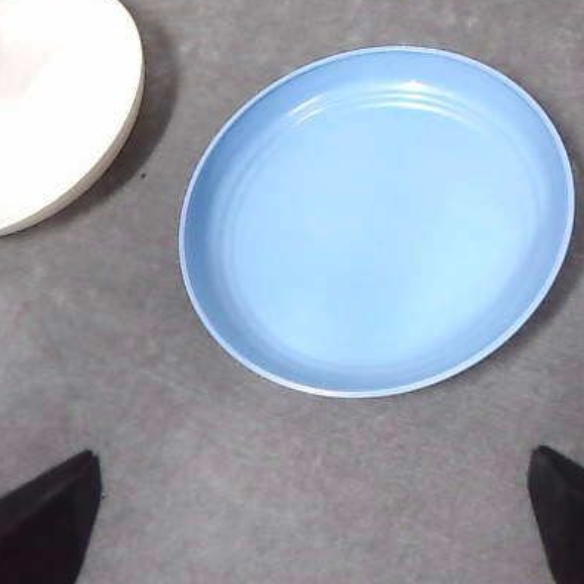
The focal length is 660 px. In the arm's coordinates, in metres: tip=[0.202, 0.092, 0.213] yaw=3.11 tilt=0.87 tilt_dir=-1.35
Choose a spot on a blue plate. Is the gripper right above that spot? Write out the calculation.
Blue plate: at (377, 222)
Going straight down, the gripper lands at: (440, 572)
Offset right in the image: about -0.018 m
Offset up in the image: about 0.173 m
Image right, in the arm's axes = (cos(yaw), sin(yaw)) = (cos(3.11), sin(3.11)) = (-1.000, 0.032)
Image up, in the arm's axes = (-sin(yaw), cos(yaw)) = (-0.032, -1.000)
Move = offset right * image right + offset up * image up = -0.018 * (-1.000, 0.032) + 0.173 * (-0.032, -1.000) = (0.012, -0.174) m
Target = tip + move = (0.202, 0.092) + (0.012, -0.174) = (0.214, -0.082) m
Distance to move = sqrt(0.012^2 + (-0.174)^2) = 0.174 m
Lined up (within 0.02 m)? 0.174 >= 0.02, so no
